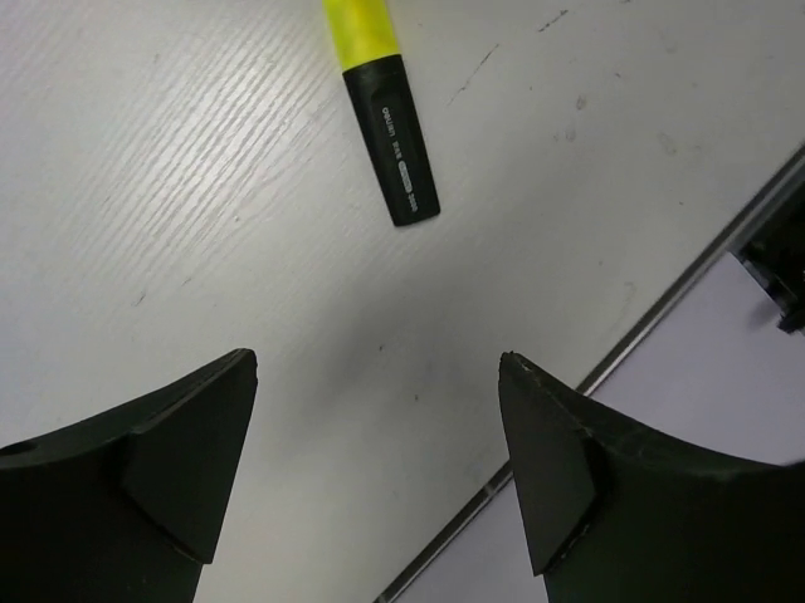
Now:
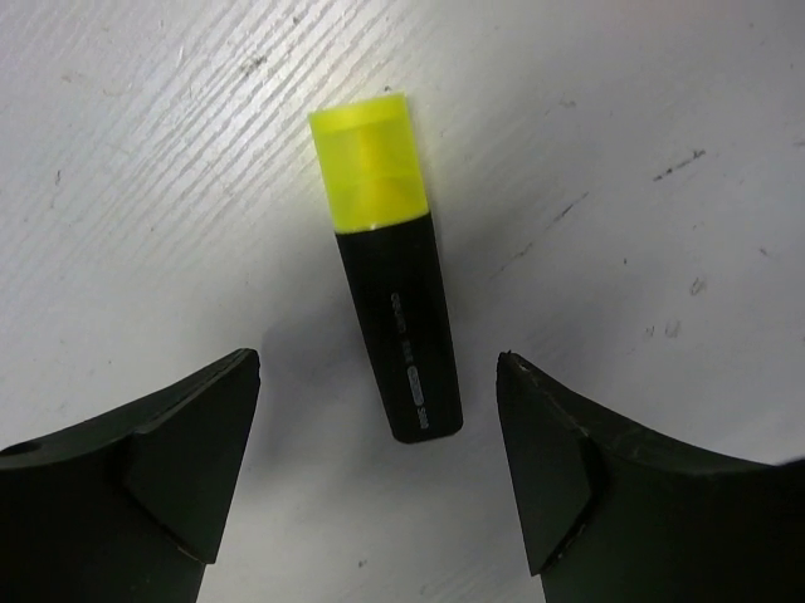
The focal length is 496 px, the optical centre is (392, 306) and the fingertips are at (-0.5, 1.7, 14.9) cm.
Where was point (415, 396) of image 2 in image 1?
[405, 184]
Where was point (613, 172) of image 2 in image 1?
[512, 28]
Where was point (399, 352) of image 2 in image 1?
[391, 150]
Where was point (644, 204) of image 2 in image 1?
[535, 47]
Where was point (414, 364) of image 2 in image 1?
[402, 159]
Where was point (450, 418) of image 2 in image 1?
[430, 201]
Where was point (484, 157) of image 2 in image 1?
[430, 23]
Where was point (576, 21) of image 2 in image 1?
out of view
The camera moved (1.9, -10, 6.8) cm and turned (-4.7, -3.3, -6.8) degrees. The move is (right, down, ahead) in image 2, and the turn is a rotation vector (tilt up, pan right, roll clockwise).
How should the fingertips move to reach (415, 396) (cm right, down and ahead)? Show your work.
In image 1: (405, 184)
Lens distortion: small
Without the rotation = (405, 184) rotated by (4.7, 3.3, 6.8) degrees = (452, 144)
Parallax in y = 144 − 396 = -252 px
Pixels from centre = 144 − 306 = -162 px
Depth = (focal length × move down − pixels from centre × move ahead) ÷ parallax = (496 × (-10) − (-162) × 6.8) ÷ (-252) = (-4960 − (-1101.6)) ÷ (-252) = -3858.4 ÷ (-252) = 15.3 cm
Right of the camera = (x − centre x) × depth ÷ focal length = (415 − 392) × 15.3 ÷ 496 = 0.7 cm
Down from the camera = (y − centre y) × depth ÷ focal length = (396 − 306) × 15.3 ÷ 496 = 2.8 cm
From the fingertips = (right, down, depth) − fingertips = (0.7, 2.8, 15.3) − (-0.5, 1.7, 14.9) = (1.2, 1.1, 0.4) cm
Would closing now pinch that exact spot? yes
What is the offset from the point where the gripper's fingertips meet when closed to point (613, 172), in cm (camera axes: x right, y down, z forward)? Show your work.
In image 1: (512, 28)
Lens distortion: small
Without the rotation = (512, 28) rotated by (4.7, 3.3, 6.8) degrees = (587, -14)
Parallax in y = -14 − 172 = -186 px
Pixels from centre = -14 − 306 = -320 px
Depth = (focal length × move down − pixels from centre × move ahead) ÷ parallax = (496 × (-10) − (-320) × 6.8) ÷ (-186) = (-4960 − (-2176)) ÷ (-186) = -2784 ÷ (-186) = 15.0 cm
Right of the camera = (x − centre x) × depth ÷ focal length = (613 − 392) × 15.0 ÷ 496 = 6.7 cm
Down from the camera = (y − centre y) × depth ÷ focal length = (172 − 306) × 15.0 ÷ 496 = -4.1 cm
From the fingertips = (right, down, depth) − fingertips = (6.7, -4.1, 15.0) − (-0.5, 1.7, 14.9) = (7.2, -5.8, 0.1) cm
Would closing now pinch that exact spot? no
